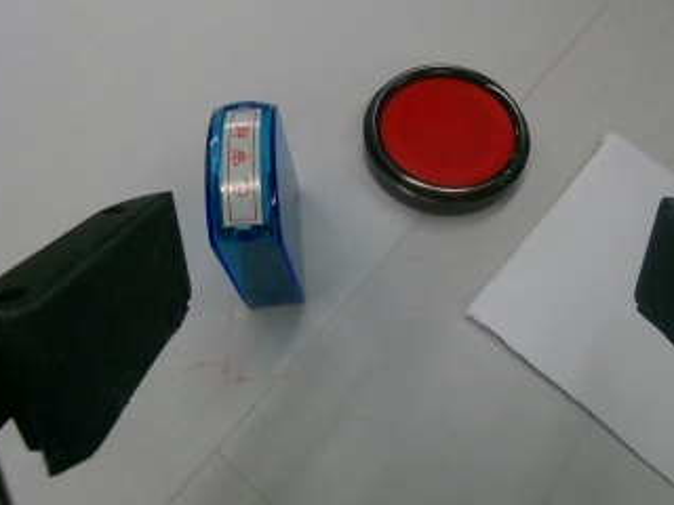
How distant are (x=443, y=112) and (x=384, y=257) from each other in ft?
0.22

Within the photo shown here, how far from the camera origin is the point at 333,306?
6.63 inches

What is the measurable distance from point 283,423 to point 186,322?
0.05m

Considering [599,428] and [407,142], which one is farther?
[407,142]

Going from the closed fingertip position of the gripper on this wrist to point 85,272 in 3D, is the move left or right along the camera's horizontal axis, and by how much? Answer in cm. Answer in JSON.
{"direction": "left", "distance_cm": 5.0}

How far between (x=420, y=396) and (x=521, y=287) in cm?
5.6

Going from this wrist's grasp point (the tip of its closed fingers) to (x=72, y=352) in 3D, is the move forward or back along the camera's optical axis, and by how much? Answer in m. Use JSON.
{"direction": "back", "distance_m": 0.042}

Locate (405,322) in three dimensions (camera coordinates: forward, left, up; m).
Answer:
(0.165, -0.025, -0.026)

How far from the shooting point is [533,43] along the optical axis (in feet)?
0.71

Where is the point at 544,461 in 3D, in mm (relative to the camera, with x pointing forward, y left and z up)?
(143, -68, -69)

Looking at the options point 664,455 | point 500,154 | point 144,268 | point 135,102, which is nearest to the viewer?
point 144,268

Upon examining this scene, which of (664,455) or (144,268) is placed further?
(664,455)

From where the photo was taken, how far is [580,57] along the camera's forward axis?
0.21 metres

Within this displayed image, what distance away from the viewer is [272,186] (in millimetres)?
124

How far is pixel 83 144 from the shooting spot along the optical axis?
0.663 feet

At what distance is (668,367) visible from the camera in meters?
0.15

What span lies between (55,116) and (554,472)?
0.24 m

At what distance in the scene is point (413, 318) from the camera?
16.5cm

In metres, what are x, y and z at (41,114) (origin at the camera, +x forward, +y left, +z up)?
(0.209, 0.127, 0.060)

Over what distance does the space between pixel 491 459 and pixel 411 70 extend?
0.16 metres

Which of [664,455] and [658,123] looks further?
[658,123]

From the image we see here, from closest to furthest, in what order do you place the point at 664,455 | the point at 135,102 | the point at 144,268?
the point at 144,268, the point at 664,455, the point at 135,102

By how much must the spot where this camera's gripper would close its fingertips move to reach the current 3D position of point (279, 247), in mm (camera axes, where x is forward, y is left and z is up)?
(21, 31, -3)

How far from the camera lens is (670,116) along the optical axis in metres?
0.20

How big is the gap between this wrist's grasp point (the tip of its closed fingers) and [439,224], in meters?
0.08

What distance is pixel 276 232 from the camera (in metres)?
0.12

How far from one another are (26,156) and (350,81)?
14.0cm
